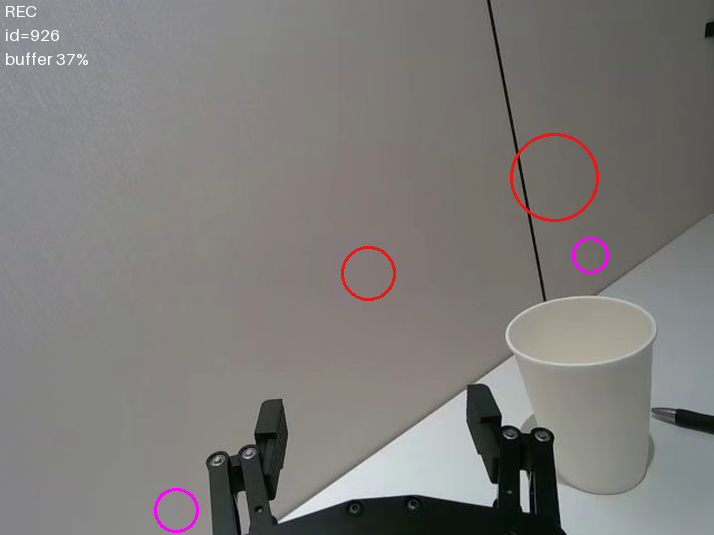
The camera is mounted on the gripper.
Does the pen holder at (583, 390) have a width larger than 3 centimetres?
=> Yes.
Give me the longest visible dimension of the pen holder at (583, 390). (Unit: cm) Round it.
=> 13 centimetres.
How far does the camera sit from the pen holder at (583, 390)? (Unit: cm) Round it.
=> 26 centimetres.
